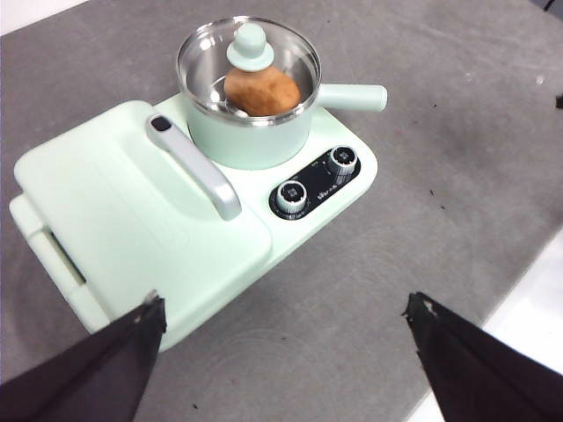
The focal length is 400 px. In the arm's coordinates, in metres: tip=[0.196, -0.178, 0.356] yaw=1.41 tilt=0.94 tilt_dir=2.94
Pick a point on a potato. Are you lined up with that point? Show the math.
Potato: at (261, 90)
Spot straight below the gripper: below the image
Error right in the image ≈ -0.021 m
Error up in the image ≈ 0.303 m
Image right, in the arm's axes = (cos(yaw), sin(yaw)) = (cos(1.41), sin(1.41)) = (0.160, 0.987)
Image up, in the arm's axes = (-sin(yaw), cos(yaw)) = (-0.987, 0.160)
Move = error right * image right + error up * image up = -0.021 * (0.160, 0.987) + 0.303 * (-0.987, 0.160) = (-0.302, 0.028) m
Goal = tip + move = (0.196, -0.178) + (-0.302, 0.028) = (-0.106, -0.150) m
Distance to move = sqrt((-0.302)^2 + 0.028^2) = 0.303 m
Lined up (within 0.02 m)? 0.303 >= 0.02, so no
